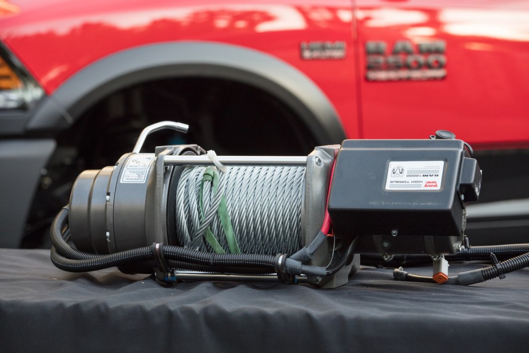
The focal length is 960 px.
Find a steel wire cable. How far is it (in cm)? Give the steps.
Pixel: (246, 208)
Endpoints: (176, 209), (301, 207)
Size in the image = sqrt((301 - 176)^2 + (209 - 207)^2) = 125 px
True size: about 21.1 cm
Distance = focal length * true size / size in the image = 960 * 21.1 / 125 = 162.0 cm
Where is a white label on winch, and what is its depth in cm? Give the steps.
Pixel: (414, 175)
Endpoints: (386, 179), (442, 173)
Size in the image = sqrt((442 - 386)^2 + (179 - 173)^2) = 56 px
True size: about 8.7 cm
Distance = focal length * true size / size in the image = 960 * 8.7 / 56 = 149.1 cm
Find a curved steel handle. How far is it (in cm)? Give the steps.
Pixel: (158, 128)
Endpoints: (132, 149), (186, 124)
Size in the image = sqrt((186 - 132)^2 + (149 - 124)^2) = 60 px
True size: about 11.2 cm
Distance = focal length * true size / size in the image = 960 * 11.2 / 60 = 179.2 cm
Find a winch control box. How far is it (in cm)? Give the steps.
Pixel: (402, 188)
Endpoints: (330, 193), (480, 183)
Size in the image = sqrt((480 - 330)^2 + (193 - 183)^2) = 150 px
True size: about 23.2 cm
Distance = focal length * true size / size in the image = 960 * 23.2 / 150 = 148.5 cm
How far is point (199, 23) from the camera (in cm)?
223.5
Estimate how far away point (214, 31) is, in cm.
223.7
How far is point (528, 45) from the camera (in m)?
2.275
